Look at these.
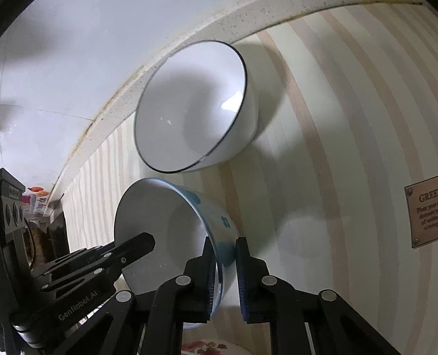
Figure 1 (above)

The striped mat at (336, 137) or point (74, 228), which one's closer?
The striped mat at (336, 137)
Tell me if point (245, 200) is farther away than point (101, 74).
No
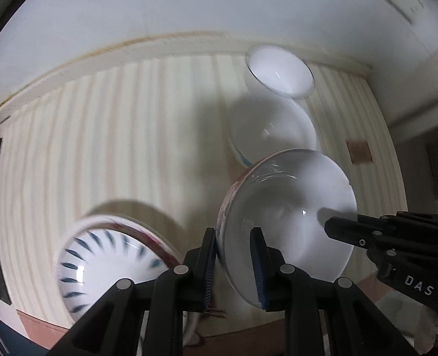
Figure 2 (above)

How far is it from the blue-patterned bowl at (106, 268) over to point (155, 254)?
0.082 m
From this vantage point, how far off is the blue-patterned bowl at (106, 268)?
0.203 m
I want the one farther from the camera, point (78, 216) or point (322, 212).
Point (78, 216)
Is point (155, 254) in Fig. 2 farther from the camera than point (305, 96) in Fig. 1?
Yes
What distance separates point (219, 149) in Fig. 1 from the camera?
0.132 m
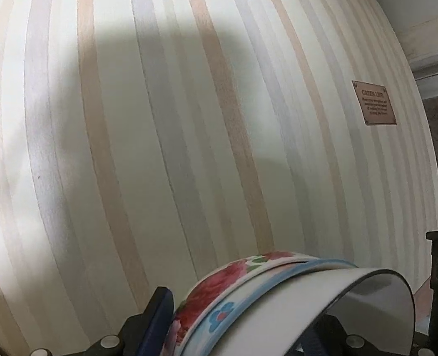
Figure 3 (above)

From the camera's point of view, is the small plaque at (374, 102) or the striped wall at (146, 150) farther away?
The small plaque
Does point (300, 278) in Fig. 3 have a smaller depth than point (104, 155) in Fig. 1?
Yes
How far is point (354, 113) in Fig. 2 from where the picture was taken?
0.340 m
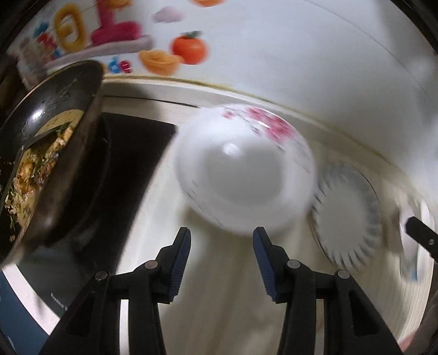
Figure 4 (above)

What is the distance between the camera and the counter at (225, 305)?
0.202 m
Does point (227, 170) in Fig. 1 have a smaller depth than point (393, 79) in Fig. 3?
Yes
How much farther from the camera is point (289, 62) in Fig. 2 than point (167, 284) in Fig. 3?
0.130 m
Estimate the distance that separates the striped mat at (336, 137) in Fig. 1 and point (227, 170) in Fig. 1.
0.103 m
